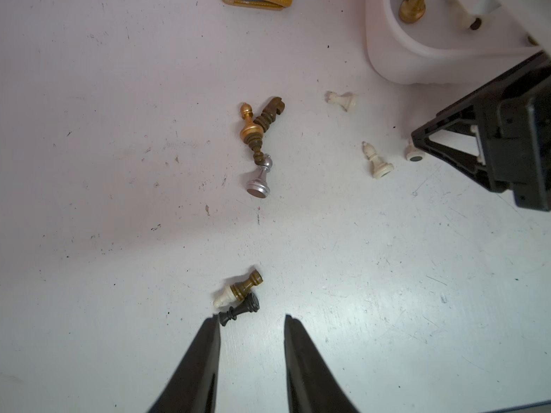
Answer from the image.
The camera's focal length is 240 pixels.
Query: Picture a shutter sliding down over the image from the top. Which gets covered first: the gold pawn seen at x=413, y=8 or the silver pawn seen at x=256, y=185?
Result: The gold pawn
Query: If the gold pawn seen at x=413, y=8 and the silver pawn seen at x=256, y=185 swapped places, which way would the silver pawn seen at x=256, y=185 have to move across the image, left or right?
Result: Right
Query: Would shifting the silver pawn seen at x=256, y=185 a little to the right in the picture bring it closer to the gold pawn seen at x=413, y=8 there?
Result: Yes
